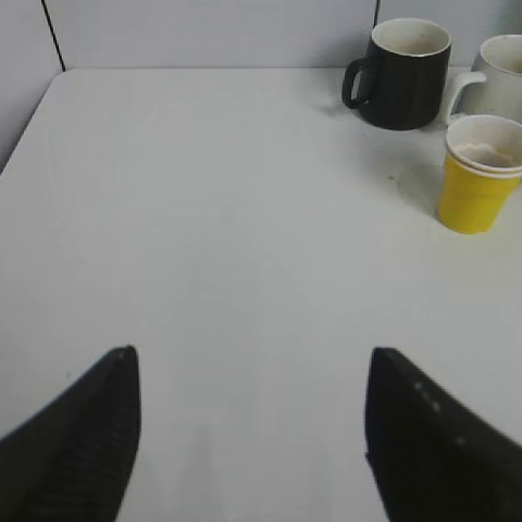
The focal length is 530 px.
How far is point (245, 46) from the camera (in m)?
0.666
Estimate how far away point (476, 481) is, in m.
0.075
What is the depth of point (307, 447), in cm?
34.8
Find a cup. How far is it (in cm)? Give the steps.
Pixel: (402, 67)
Edge pixels: (349, 64), (443, 81)
Size in pixels = sqrt((443 - 349)^2 + (81 - 64)^2) = 96 px
Real size ≈ 9.9 cm
Distance = focal length * real size / size in pixels = 530 * 9.9 / 96 = 54.7 cm
